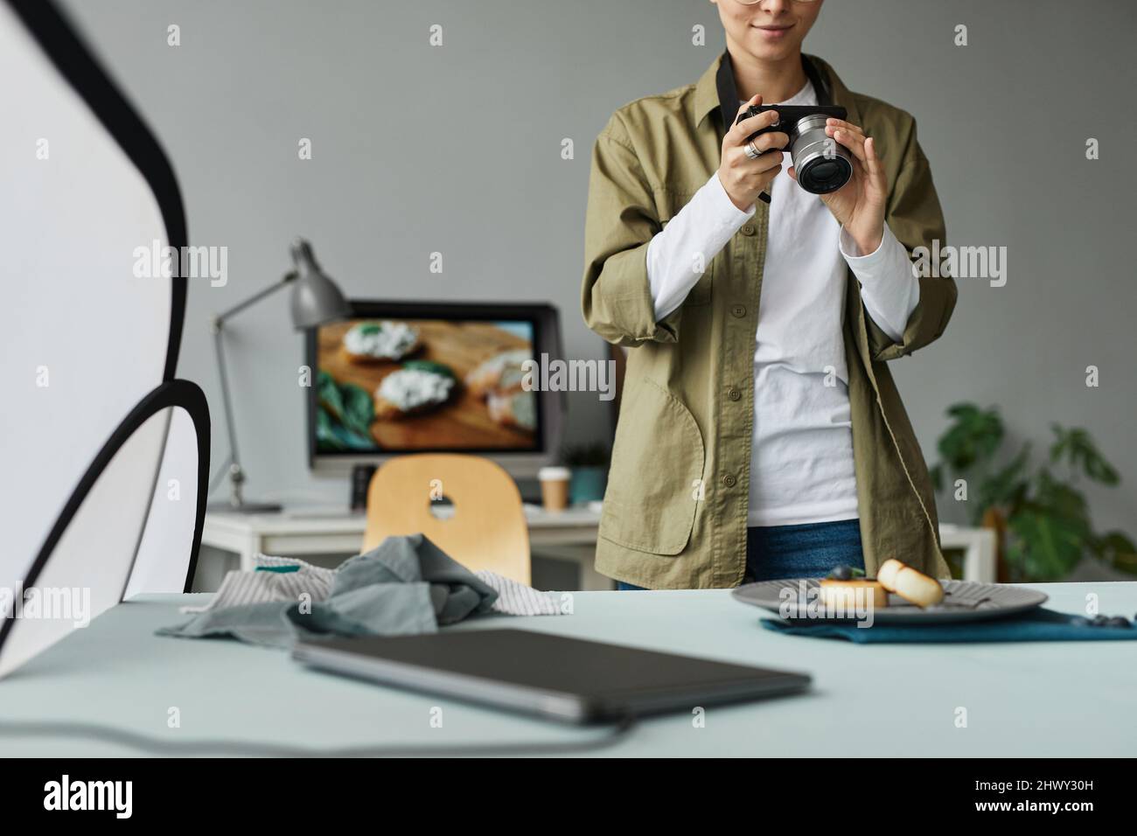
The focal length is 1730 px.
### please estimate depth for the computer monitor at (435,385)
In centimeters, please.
375.1

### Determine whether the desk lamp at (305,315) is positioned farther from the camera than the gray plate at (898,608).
yes

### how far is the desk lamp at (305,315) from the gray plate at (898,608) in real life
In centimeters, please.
220.5

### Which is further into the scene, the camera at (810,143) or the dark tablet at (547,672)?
camera

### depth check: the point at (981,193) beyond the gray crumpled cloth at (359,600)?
yes

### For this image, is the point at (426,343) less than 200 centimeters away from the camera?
no

